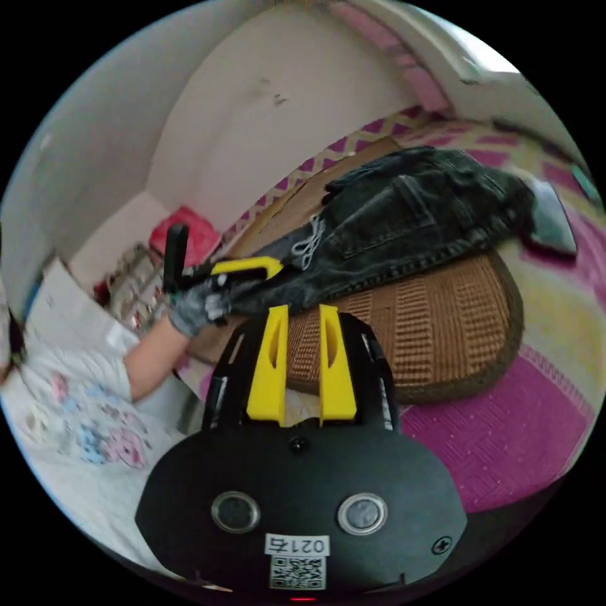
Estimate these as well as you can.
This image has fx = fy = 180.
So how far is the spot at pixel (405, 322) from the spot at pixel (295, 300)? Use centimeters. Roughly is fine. About 22 cm.
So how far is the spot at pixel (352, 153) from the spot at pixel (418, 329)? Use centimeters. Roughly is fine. About 199 cm.
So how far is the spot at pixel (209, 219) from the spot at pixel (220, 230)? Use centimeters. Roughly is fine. About 32 cm.
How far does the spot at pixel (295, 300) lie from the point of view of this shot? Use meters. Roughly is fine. About 0.37 m.
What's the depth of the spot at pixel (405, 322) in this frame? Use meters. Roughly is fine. About 0.22 m.
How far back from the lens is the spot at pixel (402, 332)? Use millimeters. About 215 mm.
